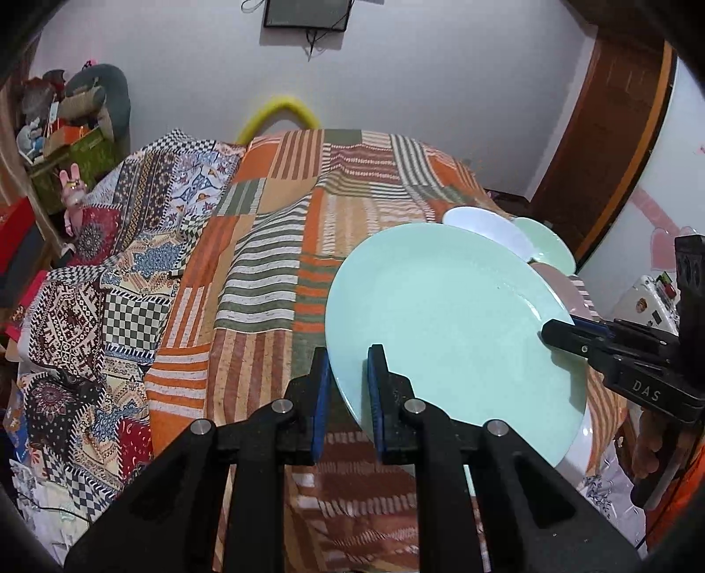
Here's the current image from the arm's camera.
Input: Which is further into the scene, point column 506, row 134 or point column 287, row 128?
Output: Point column 506, row 134.
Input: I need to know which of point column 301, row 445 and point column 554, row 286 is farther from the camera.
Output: Point column 554, row 286.
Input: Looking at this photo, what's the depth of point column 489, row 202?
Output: Roughly 27.2 inches.
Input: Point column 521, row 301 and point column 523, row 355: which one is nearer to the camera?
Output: Point column 523, row 355.
